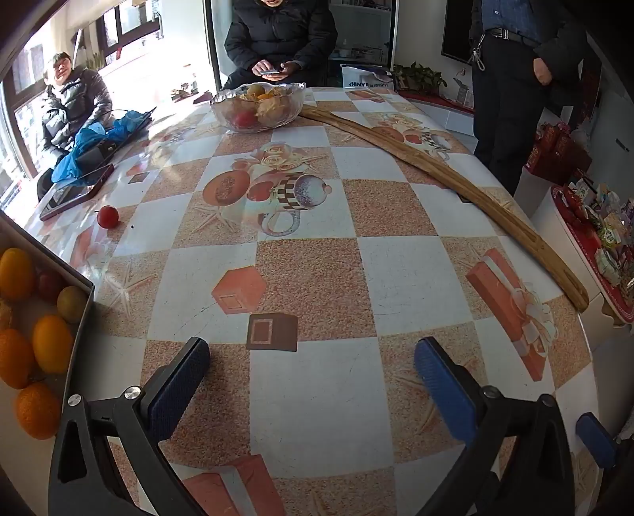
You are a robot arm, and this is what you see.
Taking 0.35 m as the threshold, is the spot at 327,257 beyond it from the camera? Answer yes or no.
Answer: no
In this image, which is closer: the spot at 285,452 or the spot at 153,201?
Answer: the spot at 285,452
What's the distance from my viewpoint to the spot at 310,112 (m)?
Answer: 0.282 m
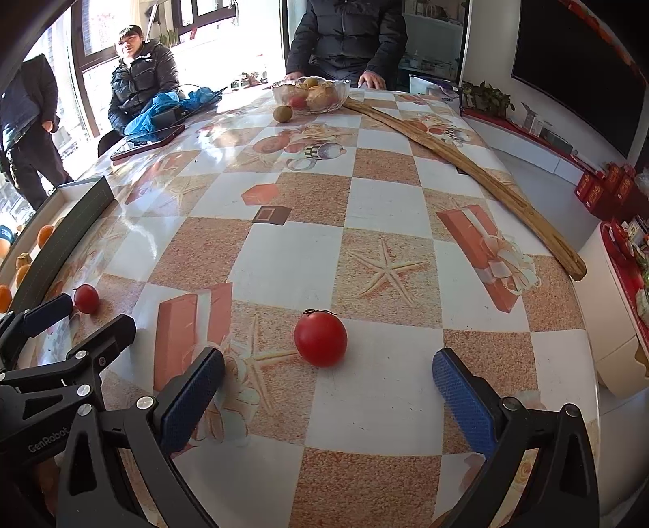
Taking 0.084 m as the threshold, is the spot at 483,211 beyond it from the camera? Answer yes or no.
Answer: yes
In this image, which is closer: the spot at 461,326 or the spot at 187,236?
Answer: the spot at 461,326
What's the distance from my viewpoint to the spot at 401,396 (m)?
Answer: 0.102 m
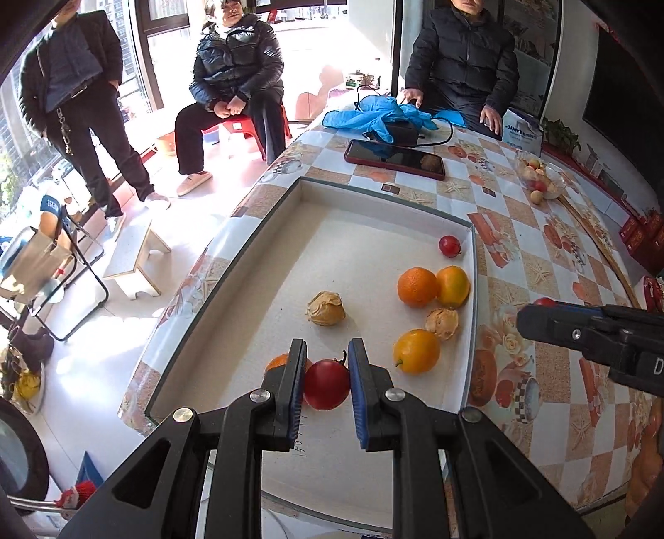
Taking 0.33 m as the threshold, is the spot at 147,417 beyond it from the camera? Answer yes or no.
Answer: no
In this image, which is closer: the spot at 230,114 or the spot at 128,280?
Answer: the spot at 128,280
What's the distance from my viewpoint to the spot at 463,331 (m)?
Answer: 0.188 m
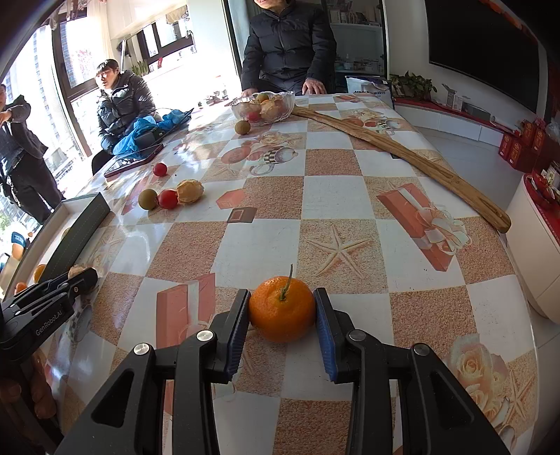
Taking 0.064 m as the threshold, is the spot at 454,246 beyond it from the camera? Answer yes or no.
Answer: yes
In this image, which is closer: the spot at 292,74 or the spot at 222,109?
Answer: the spot at 222,109
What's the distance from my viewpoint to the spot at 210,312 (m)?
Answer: 0.131 m
